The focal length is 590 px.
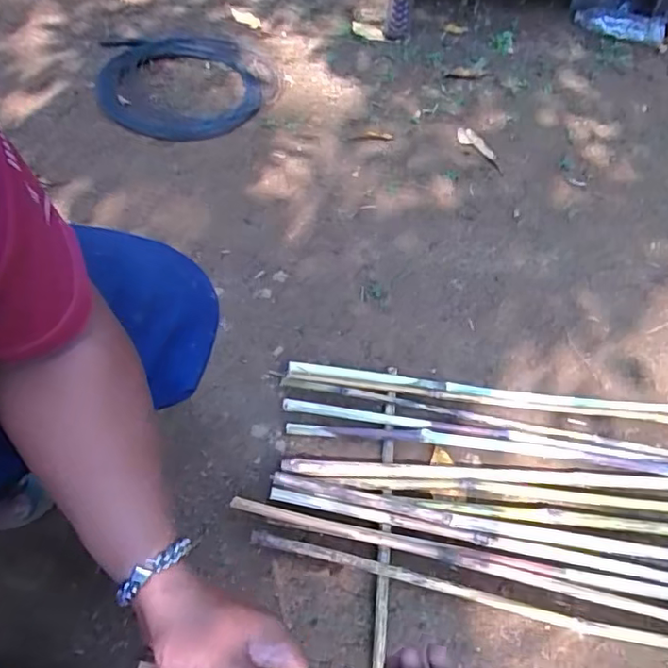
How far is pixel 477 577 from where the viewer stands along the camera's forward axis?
2.258 feet

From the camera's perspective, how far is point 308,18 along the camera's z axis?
1556 mm

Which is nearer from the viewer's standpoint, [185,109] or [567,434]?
[567,434]

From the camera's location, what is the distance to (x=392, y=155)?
1.214 meters

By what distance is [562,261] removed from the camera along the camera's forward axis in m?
1.055

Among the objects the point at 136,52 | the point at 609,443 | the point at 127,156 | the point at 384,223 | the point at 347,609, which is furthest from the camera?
the point at 136,52

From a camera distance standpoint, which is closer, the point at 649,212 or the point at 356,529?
the point at 356,529

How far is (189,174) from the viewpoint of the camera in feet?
3.778

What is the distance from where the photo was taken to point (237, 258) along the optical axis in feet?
3.356

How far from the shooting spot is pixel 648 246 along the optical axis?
107.4 cm

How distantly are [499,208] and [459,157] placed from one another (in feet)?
0.547

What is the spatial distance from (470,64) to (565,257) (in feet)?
2.018

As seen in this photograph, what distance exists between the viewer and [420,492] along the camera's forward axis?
763mm

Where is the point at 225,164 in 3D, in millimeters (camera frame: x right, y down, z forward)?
(-213, -333, 1159)

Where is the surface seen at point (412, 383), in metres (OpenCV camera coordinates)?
(0.115, 0.072, 0.858)

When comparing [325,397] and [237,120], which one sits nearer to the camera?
[325,397]

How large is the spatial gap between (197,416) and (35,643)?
0.322 meters

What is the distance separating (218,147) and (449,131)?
490 millimetres

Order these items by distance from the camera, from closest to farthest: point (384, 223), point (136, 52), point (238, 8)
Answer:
1. point (384, 223)
2. point (136, 52)
3. point (238, 8)

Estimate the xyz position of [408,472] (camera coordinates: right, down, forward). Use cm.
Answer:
(9.7, 18.0, 76.8)

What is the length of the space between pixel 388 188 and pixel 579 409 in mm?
553

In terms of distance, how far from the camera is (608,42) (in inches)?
59.13

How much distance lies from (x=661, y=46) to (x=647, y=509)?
50.51 inches
